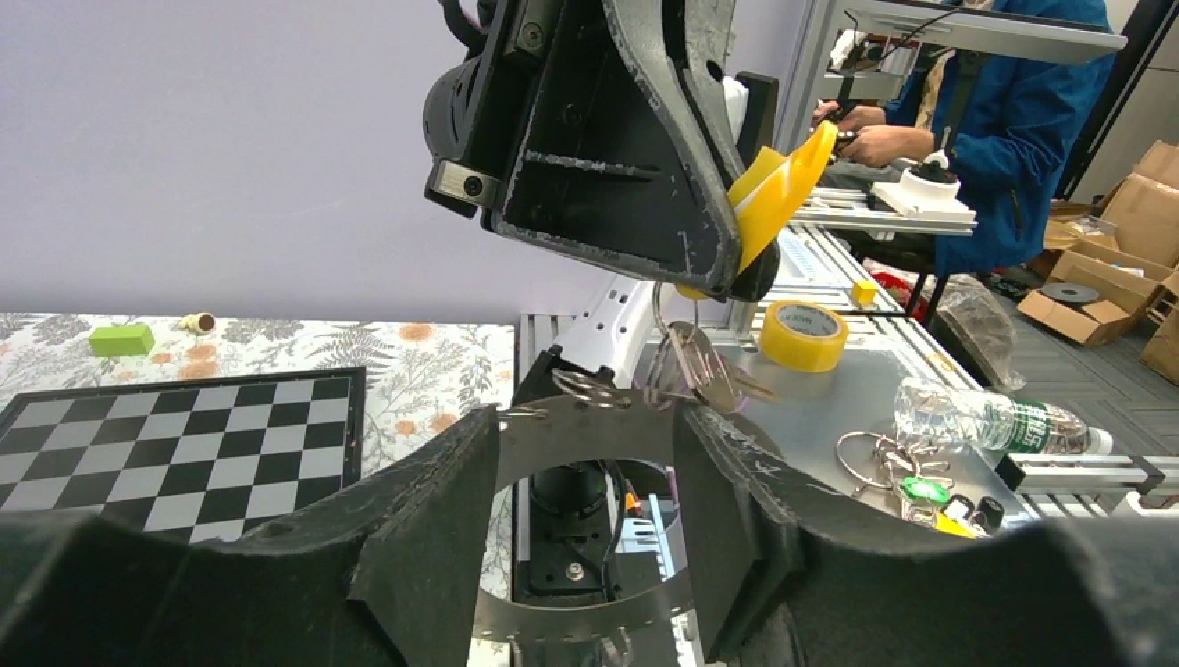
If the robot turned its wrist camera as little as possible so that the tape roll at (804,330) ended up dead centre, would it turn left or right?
right
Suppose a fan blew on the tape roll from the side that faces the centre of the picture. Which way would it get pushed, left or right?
right
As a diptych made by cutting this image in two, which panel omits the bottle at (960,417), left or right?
left
